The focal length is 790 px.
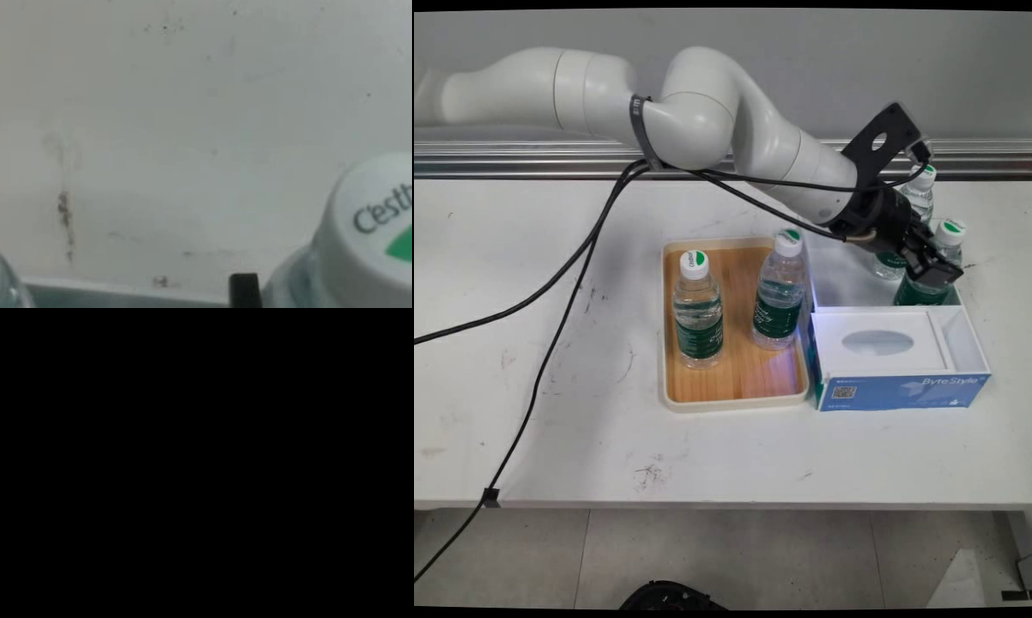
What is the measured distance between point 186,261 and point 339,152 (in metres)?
0.101

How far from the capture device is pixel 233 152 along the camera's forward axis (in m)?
0.401

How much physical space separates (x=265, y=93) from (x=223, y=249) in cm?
10.3

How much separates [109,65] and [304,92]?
0.352 feet

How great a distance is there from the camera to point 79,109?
0.417m

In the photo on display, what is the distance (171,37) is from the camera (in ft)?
1.489

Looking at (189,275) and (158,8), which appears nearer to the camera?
(189,275)

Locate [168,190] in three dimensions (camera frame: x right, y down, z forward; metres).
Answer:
(-0.018, 0.018, 0.385)

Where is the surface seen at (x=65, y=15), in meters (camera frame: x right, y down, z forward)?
(-0.081, -0.080, 0.462)

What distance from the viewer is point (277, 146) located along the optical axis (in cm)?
40.4

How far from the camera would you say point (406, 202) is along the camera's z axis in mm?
150

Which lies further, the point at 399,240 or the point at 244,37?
the point at 244,37

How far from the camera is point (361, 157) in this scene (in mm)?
401

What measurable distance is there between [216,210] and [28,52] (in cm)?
14.7

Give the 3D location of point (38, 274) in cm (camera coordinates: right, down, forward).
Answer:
(-7.4, 5.4, 35.4)

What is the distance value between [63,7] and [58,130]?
0.095 m

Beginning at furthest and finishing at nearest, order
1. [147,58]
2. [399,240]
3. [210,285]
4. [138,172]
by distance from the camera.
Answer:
[147,58] → [138,172] → [210,285] → [399,240]

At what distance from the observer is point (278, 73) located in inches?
17.21

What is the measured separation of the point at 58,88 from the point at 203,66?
80 millimetres

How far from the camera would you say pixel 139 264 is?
35.8cm

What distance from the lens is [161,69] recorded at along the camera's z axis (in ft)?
1.433

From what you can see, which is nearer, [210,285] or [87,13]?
[210,285]

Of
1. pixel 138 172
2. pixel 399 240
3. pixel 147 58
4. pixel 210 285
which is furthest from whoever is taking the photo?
pixel 147 58
